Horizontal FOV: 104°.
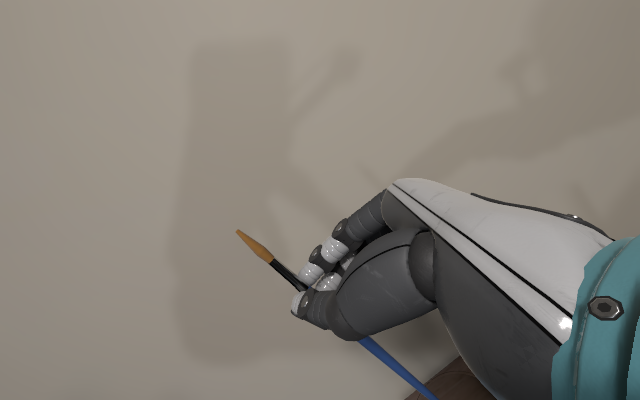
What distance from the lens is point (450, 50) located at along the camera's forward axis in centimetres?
29.3

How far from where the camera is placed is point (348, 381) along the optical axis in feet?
1.185

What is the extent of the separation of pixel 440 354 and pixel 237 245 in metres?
0.328

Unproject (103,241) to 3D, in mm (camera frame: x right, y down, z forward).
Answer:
(-254, 49, 297)

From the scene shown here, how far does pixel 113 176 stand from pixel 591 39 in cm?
58.5

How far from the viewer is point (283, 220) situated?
311 millimetres

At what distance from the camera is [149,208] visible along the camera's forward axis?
295 mm

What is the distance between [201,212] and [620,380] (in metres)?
0.323

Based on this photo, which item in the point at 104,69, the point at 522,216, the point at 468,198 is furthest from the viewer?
the point at 104,69

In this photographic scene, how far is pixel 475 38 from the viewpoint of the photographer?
0.293 metres

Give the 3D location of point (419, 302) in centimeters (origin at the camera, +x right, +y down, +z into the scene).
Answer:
(3.1, 3.2, 8.0)

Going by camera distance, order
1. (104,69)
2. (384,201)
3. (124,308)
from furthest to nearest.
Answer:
1. (124,308)
2. (104,69)
3. (384,201)

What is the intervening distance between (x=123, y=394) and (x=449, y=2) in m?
0.629

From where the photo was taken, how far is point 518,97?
0.310 metres

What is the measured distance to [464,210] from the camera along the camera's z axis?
76 millimetres

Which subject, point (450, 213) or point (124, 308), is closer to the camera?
point (450, 213)

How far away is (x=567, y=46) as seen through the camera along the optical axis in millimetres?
304

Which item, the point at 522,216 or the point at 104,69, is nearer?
the point at 522,216

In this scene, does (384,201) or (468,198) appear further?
(384,201)

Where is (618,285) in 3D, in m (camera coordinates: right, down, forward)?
(0.047, 0.013, 0.040)

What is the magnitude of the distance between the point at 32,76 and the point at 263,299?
0.347 m

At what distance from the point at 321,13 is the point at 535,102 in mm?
280

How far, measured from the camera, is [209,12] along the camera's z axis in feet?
0.869
